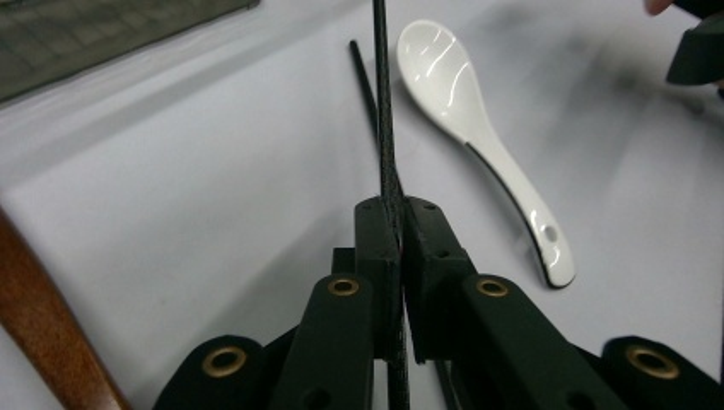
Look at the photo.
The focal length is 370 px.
Estimate depth: the white ceramic spoon located at column 477, row 146.
A: 31 centimeters B: 9 centimeters C: 16 centimeters
C
the surface at column 164, row 26 vs the surface at column 607, row 113, which is further away
A: the surface at column 607, row 113 B: the surface at column 164, row 26
A
between the surface at column 224, row 106 and the surface at column 342, row 281 which is further from camera
A: the surface at column 342, row 281 B: the surface at column 224, row 106
B
which one closer to camera, the surface at column 113, row 274 or the surface at column 439, row 149?
A: the surface at column 439, row 149 B: the surface at column 113, row 274
B
Compute the norm of the vector from the surface at column 342, row 281 to the white ceramic spoon located at column 477, row 146.
A: 3 centimeters B: 11 centimeters C: 6 centimeters D: 2 centimeters
B
Based on this photo, what's the distance between the surface at column 607, row 113 and the surface at column 424, row 371?
A: 13 centimeters B: 21 centimeters
B
What's the distance between the surface at column 113, row 274 and the surface at column 224, row 106?
A: 8 centimeters B: 5 centimeters
A
How far from the surface at column 164, row 26 is the surface at column 439, row 149?
A: 8 centimeters B: 13 centimeters
B
